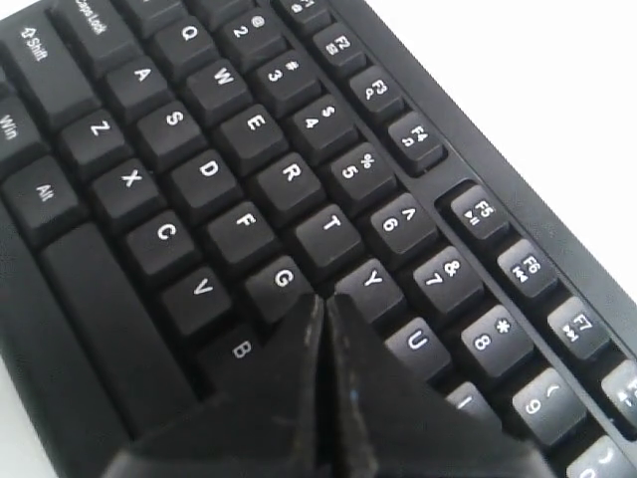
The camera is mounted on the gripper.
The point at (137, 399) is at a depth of 12 centimeters.
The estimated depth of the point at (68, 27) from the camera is 15 centimeters.
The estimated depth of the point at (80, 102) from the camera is 14 centimeters.
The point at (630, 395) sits 12 centimeters from the camera.
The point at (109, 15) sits 15 centimeters from the camera.
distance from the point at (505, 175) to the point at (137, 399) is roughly 12 centimeters
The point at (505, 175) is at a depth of 14 centimeters.
